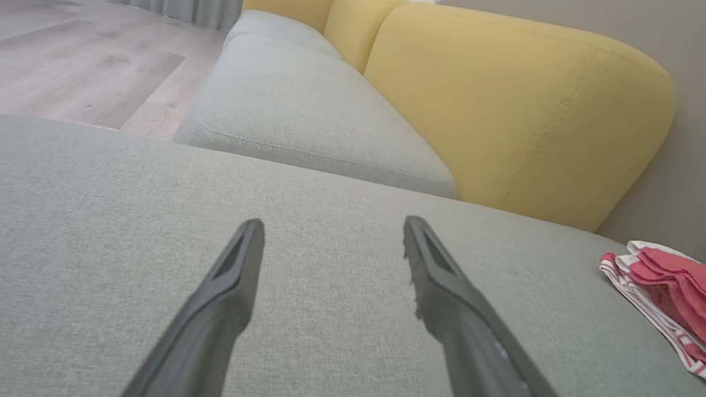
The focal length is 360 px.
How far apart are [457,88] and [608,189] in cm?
40.0

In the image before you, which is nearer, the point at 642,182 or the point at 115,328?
the point at 115,328

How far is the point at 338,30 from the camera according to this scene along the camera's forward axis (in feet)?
7.249

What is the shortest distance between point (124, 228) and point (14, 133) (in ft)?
0.671

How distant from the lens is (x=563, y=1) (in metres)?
1.063

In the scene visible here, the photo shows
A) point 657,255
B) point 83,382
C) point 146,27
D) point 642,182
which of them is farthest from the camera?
point 146,27

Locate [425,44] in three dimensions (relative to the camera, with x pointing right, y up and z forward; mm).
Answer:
(225, 481, 1115)

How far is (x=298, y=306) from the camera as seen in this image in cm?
25.0

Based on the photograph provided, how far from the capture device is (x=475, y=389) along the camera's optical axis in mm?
64

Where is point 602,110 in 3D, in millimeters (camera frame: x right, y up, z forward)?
(440, 155, 639)

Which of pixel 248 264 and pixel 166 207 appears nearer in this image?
pixel 248 264

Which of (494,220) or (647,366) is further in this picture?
(494,220)

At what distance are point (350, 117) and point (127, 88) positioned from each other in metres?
1.224

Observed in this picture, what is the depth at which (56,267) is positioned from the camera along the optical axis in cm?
21.2

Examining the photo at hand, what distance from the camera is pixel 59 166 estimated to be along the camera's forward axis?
0.995 ft

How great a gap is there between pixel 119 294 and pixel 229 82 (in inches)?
25.19

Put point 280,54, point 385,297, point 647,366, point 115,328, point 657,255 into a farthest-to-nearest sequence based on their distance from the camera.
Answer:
point 280,54 → point 657,255 → point 647,366 → point 385,297 → point 115,328

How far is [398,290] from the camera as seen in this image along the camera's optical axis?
299 mm

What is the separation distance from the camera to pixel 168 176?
1.116 ft

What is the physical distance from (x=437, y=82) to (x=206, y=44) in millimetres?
2325

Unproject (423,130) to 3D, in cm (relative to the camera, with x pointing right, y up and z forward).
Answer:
(20.0, 19.3, 102.2)

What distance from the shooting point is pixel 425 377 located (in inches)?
9.34

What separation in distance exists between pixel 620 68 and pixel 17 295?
0.837 metres
